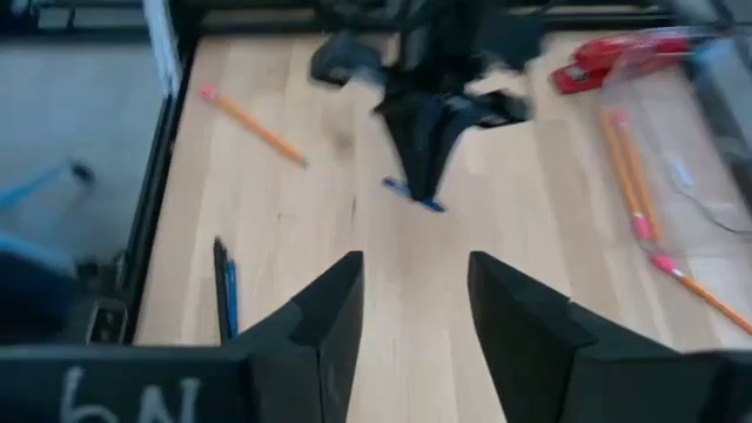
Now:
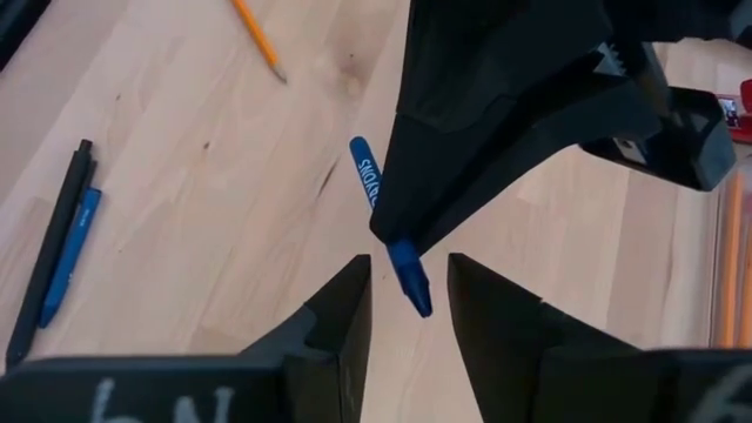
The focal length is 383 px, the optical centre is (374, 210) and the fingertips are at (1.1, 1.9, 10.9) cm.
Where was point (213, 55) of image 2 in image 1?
[262, 167]
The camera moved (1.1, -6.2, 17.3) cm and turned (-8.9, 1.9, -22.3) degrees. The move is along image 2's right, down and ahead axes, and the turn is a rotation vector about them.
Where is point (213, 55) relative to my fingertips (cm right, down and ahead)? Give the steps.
Match in image 1: (262, 167)
Lens distortion: small
Corrected for the turn = (262, 167) rotated by (8.9, -1.9, 22.3) degrees = (282, 62)
Shift in x = 282 - 213 = 69 px
Pixels from centre = 282 - 374 = -92 px
Depth = (focal length * move right - pixels from centre * move ahead) / shift = (383 * 1.1 - (-92) * 17.3) / 69 = (421.3 - (-1591.6)) / 69 = 2012.9 / 69 = 29.2 cm
Right of the camera ~ -12.4 cm
Down from the camera ~ -11.9 cm
Offset = (right, down, depth) - fingertips = (-12.4, -11.9, 29.2) - (1.1, 1.9, 10.9) = (-13.5, -13.8, 18.3) cm
Would the fingertips close on that exact spot? no
